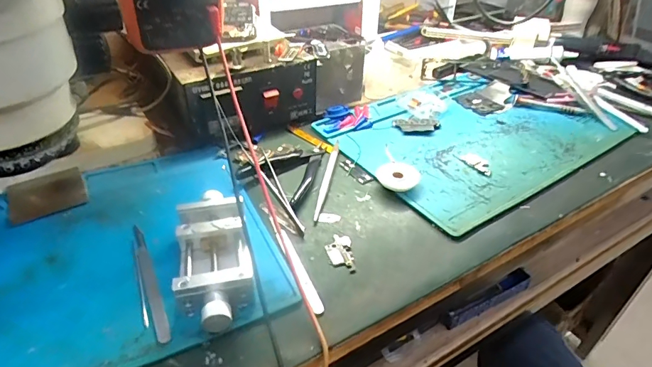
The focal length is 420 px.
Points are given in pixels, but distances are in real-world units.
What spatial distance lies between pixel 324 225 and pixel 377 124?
0.198 meters

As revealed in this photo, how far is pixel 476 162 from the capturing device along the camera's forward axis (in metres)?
0.475

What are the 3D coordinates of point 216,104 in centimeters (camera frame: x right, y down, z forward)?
(-12.0, -8.6, 45.6)

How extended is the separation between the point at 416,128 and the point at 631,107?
324 mm

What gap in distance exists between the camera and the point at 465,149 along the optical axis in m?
0.501

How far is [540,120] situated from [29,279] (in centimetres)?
59.0

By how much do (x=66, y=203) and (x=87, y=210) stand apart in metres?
0.025

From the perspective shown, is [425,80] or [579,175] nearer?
[579,175]

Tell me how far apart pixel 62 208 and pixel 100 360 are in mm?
182

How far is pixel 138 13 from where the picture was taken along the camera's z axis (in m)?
0.356

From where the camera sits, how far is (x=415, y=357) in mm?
451

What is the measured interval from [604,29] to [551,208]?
1.815ft

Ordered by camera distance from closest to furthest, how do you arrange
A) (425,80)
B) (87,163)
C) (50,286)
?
(50,286) < (87,163) < (425,80)

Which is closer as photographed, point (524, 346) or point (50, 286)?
point (50, 286)

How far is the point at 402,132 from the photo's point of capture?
527 millimetres

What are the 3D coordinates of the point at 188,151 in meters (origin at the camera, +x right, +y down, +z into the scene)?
(-0.162, -0.038, 0.490)

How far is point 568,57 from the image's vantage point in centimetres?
68.7

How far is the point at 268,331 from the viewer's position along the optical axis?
0.302 m

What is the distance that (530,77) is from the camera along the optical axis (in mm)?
644

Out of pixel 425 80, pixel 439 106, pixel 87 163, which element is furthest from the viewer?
pixel 425 80

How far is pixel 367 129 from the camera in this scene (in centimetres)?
53.1

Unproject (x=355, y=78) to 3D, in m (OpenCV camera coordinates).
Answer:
(0.041, -0.145, 0.579)

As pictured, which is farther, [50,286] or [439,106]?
[439,106]
